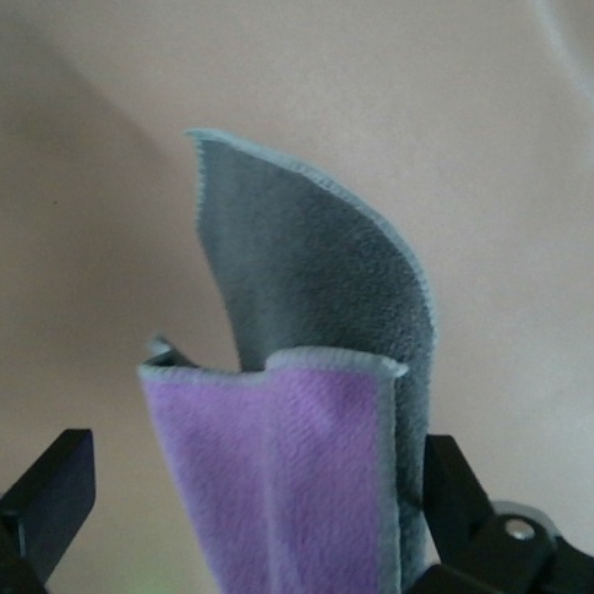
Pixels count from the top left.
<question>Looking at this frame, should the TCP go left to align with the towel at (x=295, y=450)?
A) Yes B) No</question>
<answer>B)</answer>
